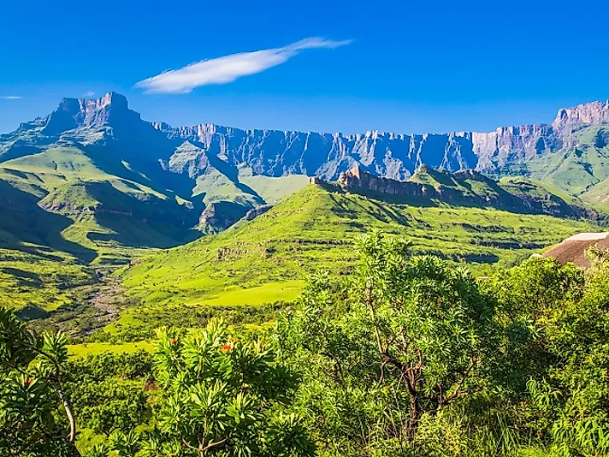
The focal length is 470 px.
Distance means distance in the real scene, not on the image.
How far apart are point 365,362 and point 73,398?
39568 mm

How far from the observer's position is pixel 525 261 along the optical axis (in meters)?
35.7

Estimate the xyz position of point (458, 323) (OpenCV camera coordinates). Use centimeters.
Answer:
(574, 357, 1769)

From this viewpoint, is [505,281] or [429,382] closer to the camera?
[429,382]

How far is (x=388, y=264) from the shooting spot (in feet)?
57.8

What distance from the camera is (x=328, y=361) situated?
1859 centimetres

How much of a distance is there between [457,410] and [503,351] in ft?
11.0

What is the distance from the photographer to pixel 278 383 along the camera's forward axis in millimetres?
10812

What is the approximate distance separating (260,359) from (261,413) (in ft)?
3.57

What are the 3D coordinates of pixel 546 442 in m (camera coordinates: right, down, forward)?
(11.22, 9.92, 21.99)

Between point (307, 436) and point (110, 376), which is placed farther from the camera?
point (110, 376)

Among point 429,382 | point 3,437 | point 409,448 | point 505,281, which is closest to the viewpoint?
point 3,437

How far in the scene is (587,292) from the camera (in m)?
29.2

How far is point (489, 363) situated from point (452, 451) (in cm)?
523

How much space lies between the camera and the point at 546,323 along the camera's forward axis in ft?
87.4

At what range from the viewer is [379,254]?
1768cm

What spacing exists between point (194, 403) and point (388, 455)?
8.14 meters

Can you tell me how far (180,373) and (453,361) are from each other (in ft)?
39.3

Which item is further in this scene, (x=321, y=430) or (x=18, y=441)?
(x=321, y=430)

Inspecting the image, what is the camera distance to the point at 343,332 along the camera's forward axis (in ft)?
61.8

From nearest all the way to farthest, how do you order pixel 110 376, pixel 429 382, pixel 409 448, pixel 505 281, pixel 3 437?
1. pixel 3 437
2. pixel 409 448
3. pixel 429 382
4. pixel 505 281
5. pixel 110 376

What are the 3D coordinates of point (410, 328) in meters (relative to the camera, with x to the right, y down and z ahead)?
(3.91, 3.69, 17.52)

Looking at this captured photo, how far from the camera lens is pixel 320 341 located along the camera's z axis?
18762 millimetres
